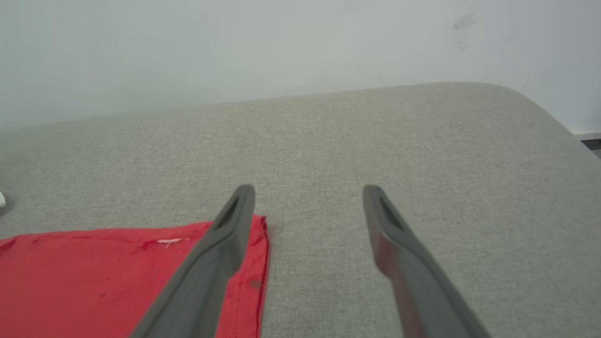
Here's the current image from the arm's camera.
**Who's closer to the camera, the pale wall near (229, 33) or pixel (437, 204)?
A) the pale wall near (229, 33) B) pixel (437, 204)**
B)

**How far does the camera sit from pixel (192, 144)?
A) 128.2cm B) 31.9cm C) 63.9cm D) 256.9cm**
B)

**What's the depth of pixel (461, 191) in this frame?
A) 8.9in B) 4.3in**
A)

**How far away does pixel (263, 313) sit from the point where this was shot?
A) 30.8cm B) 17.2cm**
B)

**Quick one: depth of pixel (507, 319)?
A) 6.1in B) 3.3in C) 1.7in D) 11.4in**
A)

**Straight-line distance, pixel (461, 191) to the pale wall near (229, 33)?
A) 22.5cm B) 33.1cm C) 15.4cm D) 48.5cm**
D)

